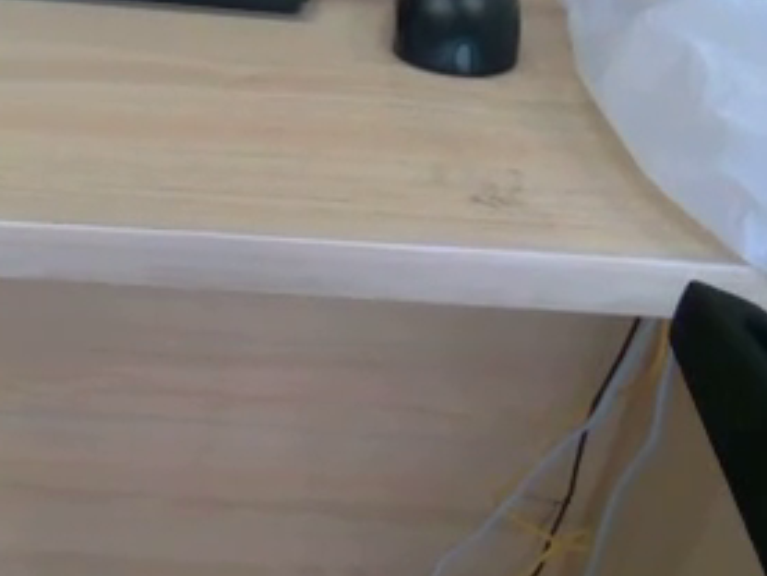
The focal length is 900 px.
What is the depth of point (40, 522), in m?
0.977
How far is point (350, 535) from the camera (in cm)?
97.4
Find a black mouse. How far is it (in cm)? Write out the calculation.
Pixel: (458, 29)
Edge pixels: (397, 19), (519, 19)
Apparent size = 519 - 397 = 122 px
Physical size ~ 5.0 cm
Depth = focal length * physical size / apparent size = 900 * 5.0 / 122 = 36.9 cm
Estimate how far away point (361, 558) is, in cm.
99.5
